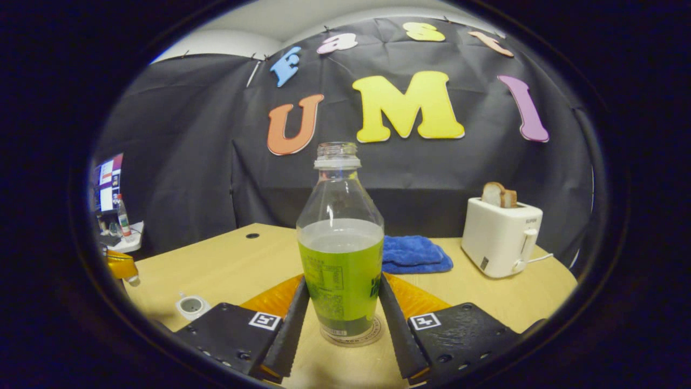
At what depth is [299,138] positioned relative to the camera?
0.68m

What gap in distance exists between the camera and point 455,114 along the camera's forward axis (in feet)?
1.26

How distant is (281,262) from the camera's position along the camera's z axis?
387 millimetres

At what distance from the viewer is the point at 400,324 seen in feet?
0.21

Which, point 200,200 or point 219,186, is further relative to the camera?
point 219,186

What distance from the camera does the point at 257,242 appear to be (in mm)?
524

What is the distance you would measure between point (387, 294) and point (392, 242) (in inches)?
12.85

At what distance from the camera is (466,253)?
345 millimetres

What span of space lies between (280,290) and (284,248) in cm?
41.3

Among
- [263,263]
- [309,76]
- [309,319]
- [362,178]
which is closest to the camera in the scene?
[309,319]

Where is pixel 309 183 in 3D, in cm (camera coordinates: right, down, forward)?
(-14.7, -6.8, 65.1)

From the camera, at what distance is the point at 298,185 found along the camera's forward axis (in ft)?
2.21

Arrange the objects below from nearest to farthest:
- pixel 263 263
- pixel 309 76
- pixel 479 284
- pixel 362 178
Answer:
pixel 479 284, pixel 263 263, pixel 362 178, pixel 309 76

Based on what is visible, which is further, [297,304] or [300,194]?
[300,194]

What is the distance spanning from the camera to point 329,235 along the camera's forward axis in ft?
0.31

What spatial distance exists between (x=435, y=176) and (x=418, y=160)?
75mm

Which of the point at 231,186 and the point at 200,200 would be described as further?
the point at 231,186

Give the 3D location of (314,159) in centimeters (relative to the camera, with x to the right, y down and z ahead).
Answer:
(-12.5, -17.3, 63.8)

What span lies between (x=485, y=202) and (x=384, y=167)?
0.32m

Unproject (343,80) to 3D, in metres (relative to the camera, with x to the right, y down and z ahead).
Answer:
(-0.015, -0.557, 0.559)

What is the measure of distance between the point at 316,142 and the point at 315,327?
2.128 feet

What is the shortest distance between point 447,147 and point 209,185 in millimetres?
1142

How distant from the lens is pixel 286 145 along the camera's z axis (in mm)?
712
